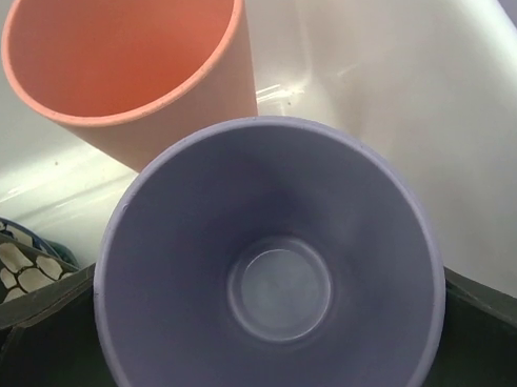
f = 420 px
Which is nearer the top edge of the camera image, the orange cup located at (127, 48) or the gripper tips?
The orange cup located at (127, 48) is nearer the top of the camera image than the gripper tips.
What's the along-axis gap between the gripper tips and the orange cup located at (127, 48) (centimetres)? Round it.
9 cm or so.
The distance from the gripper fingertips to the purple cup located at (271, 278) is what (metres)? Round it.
Around 0.03 m to the purple cup located at (271, 278).
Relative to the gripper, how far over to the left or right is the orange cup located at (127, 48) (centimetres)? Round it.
I'd say 6 cm to the left.
